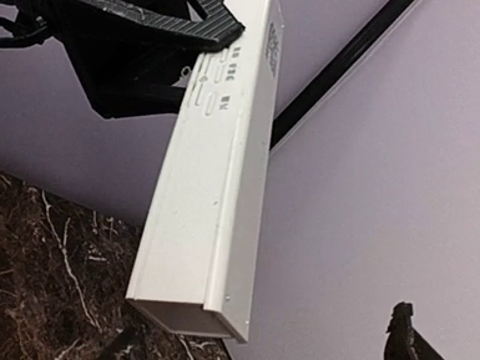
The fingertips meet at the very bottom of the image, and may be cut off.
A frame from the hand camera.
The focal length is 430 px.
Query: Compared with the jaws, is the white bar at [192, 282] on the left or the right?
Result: Left.
